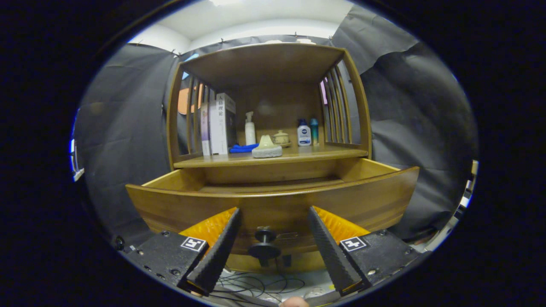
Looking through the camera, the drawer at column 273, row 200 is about 14.0 cm away.
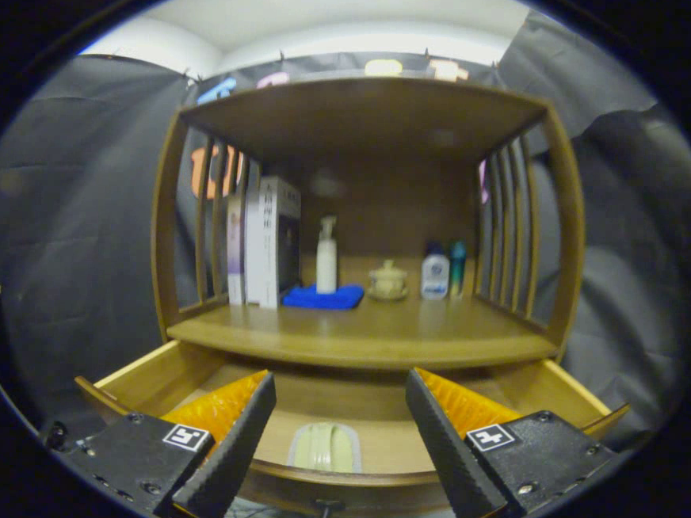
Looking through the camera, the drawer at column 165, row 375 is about 23.7 cm away.
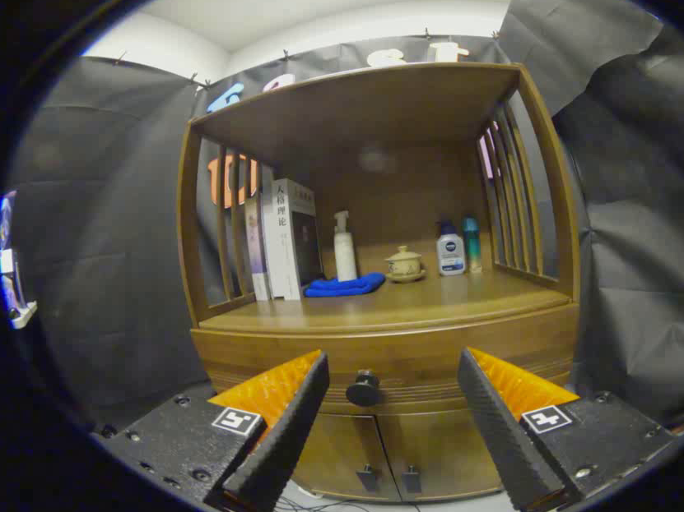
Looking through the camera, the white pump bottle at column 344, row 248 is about 60.5 cm away.
